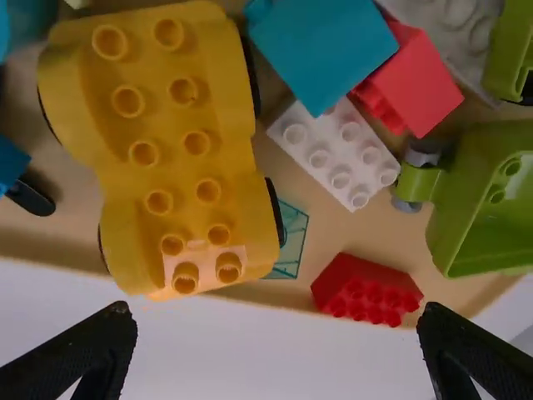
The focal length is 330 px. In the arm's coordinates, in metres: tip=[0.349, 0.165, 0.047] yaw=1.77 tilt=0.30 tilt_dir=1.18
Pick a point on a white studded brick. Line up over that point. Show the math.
White studded brick: at (332, 157)
Going straight down, the gripper lands at: (257, 261)
Offset right in the picture ≈ 0.040 m
Offset up in the picture ≈ 0.018 m
Picture right, in the arm's axes = (cos(yaw), sin(yaw)) = (cos(1.77), sin(1.77)) = (-0.198, 0.980)
Picture up, in the arm's axes = (-sin(yaw), cos(yaw)) = (-0.980, -0.198)
Move = offset right · picture right + offset up · picture up = 0.040 · (-0.198, 0.980) + 0.018 · (-0.980, -0.198) = (-0.026, 0.036) m
New position = tip + move = (0.349, 0.165) + (-0.026, 0.036) = (0.323, 0.201) m
Length of the move = √((-0.026)² + 0.036²) = 0.044 m
Lined up before the move (within 0.02 m)? 0.044 ≥ 0.02, so no
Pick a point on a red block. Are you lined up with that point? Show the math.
Red block: at (429, 79)
Going straight down, the gripper lands at: (257, 261)
Offset right in the picture ≈ 0.061 m
Offset up in the picture ≈ 0.055 m
Picture right, in the arm's axes = (cos(yaw), sin(yaw)) = (cos(1.77), sin(1.77)) = (-0.198, 0.980)
Picture up, in the arm's axes = (-sin(yaw), cos(yaw)) = (-0.980, -0.198)
Move = offset right · picture right + offset up · picture up = 0.061 · (-0.198, 0.980) + 0.055 · (-0.980, -0.198) = (-0.066, 0.049) m
New position = tip + move = (0.349, 0.165) + (-0.066, 0.049) = (0.283, 0.214) m
Length of the move = √((-0.066)² + 0.049²) = 0.082 m
Lined up (within 0.02 m)? 0.082 ≥ 0.02, so no
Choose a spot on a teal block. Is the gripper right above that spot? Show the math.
Teal block: at (326, 46)
Going straight down, the gripper lands at: (257, 261)
Offset right in the picture ≈ 0.026 m
Offset up in the picture ≈ 0.065 m
Picture right, in the arm's axes = (cos(yaw), sin(yaw)) = (cos(1.77), sin(1.77)) = (-0.198, 0.980)
Picture up, in the arm's axes = (-sin(yaw), cos(yaw)) = (-0.980, -0.198)
Move = offset right · picture right + offset up · picture up = 0.026 · (-0.198, 0.980) + 0.065 · (-0.980, -0.198) = (-0.069, 0.013) m
New position = tip + move = (0.349, 0.165) + (-0.069, 0.013) = (0.280, 0.178) m
Length of the move = √((-0.069)² + 0.013²) = 0.070 m
Lined up (within 0.02 m)? 0.070 ≥ 0.02, so no
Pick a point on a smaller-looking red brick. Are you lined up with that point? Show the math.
Smaller-looking red brick: at (371, 294)
Going straight down, the gripper lands at: (257, 261)
Offset right in the picture ≈ 0.070 m
Offset up in the picture ≈ -0.069 m
Picture right, in the arm's axes = (cos(yaw), sin(yaw)) = (cos(1.77), sin(1.77)) = (-0.198, 0.980)
Picture up, in the arm's axes = (-sin(yaw), cos(yaw)) = (-0.980, -0.198)
Move = offset right · picture right + offset up · picture up = 0.070 · (-0.198, 0.980) + (-0.069) · (-0.980, -0.198) = (0.054, 0.082) m
New position = tip + move = (0.349, 0.165) + (0.054, 0.082) = (0.403, 0.247) m
Length of the move = √(0.054² + 0.082²) = 0.098 m
Lined up (within 0.02 m)? 0.098 ≥ 0.02, so no
